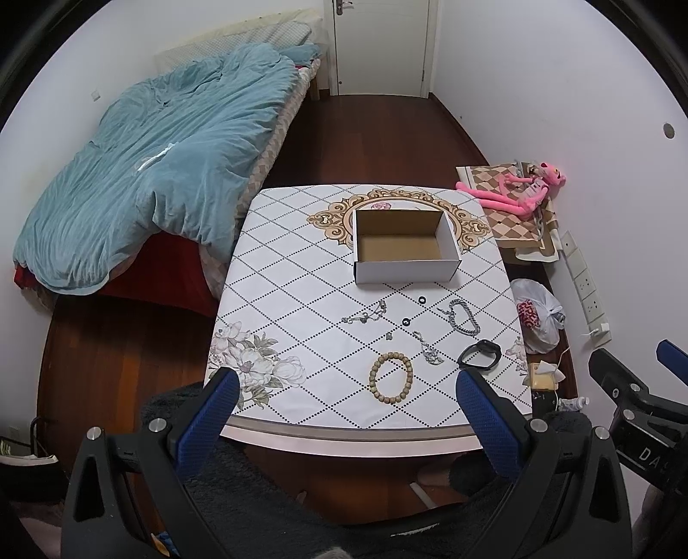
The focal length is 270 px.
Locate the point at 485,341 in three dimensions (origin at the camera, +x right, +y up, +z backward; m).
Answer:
(0.227, -0.080, -0.384)

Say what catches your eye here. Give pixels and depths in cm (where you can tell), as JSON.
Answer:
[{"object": "patterned table", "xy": [301, 301], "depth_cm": 45.8}, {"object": "open cardboard box", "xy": [404, 246], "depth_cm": 50.7}, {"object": "small charm", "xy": [389, 336], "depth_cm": 42.2}, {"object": "heavy silver chain", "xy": [464, 317]}, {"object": "wooden bead bracelet", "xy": [390, 377]}, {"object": "blue quilt", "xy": [163, 155], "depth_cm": 43.9}]

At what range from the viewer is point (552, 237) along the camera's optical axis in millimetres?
781

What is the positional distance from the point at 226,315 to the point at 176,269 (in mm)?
273

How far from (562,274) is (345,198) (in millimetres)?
886

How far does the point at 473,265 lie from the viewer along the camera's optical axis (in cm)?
48.8

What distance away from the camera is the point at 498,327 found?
1.386 feet

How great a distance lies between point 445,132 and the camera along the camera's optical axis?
1.612m

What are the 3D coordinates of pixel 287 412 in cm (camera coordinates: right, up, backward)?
(-9.0, -18.3, -36.8)

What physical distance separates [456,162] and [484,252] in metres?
1.220

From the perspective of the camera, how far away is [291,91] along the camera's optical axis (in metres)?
0.909

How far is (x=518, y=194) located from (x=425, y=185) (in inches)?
20.29

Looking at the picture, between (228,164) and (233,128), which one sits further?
(233,128)

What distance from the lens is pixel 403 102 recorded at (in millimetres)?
1898

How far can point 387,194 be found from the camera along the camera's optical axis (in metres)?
0.589

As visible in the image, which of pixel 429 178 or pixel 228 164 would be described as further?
pixel 429 178

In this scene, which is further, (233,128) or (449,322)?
(233,128)

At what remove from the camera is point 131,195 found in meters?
0.410
